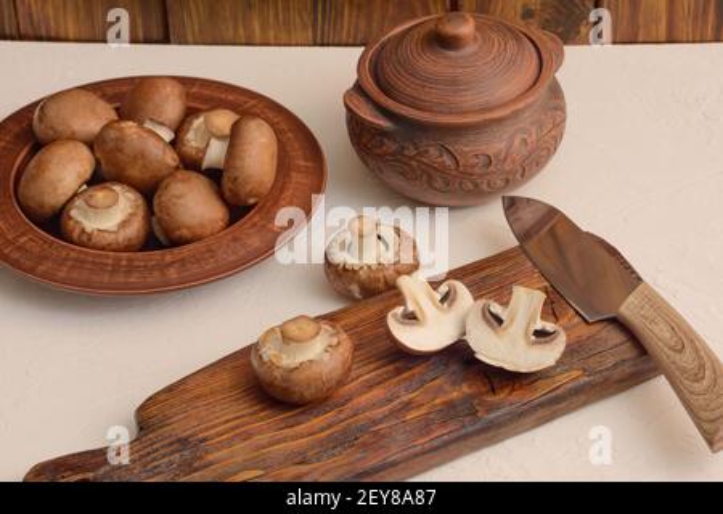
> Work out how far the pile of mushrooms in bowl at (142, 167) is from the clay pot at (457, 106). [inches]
7.0 inches.
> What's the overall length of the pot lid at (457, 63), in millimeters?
94 millimeters.
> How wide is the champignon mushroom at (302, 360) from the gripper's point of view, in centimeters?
5.0 centimeters.
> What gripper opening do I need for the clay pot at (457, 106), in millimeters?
119 millimeters.
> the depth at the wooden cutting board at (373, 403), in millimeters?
877 millimeters.
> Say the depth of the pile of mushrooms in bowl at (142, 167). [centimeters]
96.8 centimeters.
